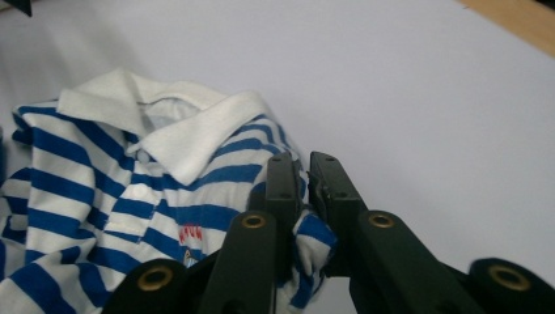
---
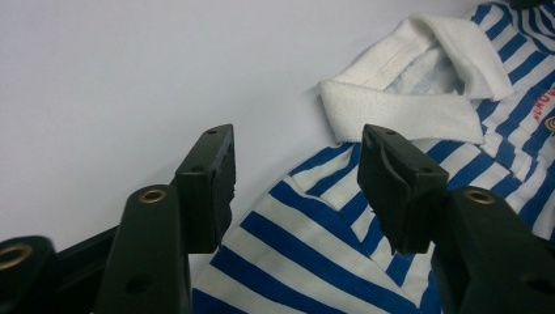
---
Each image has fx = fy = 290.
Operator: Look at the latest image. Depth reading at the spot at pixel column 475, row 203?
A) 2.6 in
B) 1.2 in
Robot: A
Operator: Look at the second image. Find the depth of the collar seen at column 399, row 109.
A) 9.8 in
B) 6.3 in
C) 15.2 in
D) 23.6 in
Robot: B
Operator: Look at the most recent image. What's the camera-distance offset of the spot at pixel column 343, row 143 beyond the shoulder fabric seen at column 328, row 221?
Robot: 0.8 in
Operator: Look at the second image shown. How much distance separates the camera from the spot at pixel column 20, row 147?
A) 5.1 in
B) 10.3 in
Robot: A
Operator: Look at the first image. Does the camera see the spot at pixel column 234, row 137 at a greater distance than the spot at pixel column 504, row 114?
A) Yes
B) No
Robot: B
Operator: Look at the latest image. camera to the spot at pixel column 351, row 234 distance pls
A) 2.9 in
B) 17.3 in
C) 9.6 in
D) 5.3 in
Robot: D
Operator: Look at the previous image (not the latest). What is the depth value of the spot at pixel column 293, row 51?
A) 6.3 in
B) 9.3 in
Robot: B
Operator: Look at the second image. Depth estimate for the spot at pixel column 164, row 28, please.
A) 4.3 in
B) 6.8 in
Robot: B
